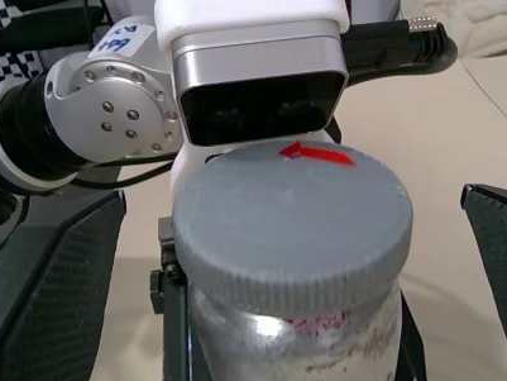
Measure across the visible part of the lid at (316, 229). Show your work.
Physical size: about 3.9 cm
Edge pixels: (173, 229), (410, 229)
Size in pixels = 410 - 173 = 237 px
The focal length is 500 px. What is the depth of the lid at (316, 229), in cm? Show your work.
Distance from the camera = focal length * physical size / size in pixels = 500 * 3.9 / 237 = 8.2 cm
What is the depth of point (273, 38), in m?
0.108
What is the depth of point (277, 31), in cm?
10.8
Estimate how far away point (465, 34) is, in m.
1.041
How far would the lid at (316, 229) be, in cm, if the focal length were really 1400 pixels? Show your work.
Distance from the camera = focal length * physical size / size in pixels = 1400 * 3.9 / 237 = 23.0 cm
